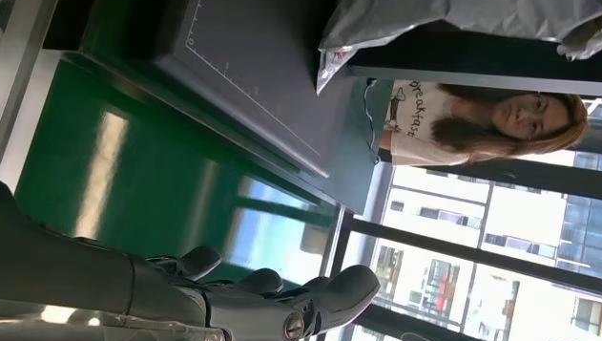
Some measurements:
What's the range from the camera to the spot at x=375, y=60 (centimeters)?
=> 55.7
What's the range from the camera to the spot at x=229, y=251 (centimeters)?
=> 57.4
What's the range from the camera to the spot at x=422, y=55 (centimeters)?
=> 53.7
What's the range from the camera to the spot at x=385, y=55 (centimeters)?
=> 55.3
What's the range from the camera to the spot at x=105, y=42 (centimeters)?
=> 25.9
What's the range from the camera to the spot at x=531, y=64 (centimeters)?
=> 49.1
